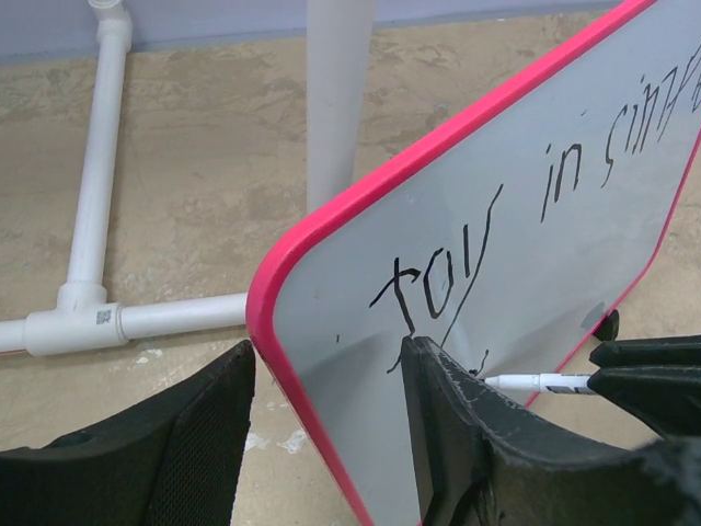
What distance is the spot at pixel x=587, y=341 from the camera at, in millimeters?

409 millimeters.

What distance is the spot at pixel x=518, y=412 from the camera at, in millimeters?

91 millimeters.

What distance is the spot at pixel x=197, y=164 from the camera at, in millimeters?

470 millimeters.

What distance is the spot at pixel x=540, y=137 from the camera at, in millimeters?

172 millimeters.

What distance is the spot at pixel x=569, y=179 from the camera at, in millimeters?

207 millimeters.

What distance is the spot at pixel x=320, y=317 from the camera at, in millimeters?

134 millimeters.

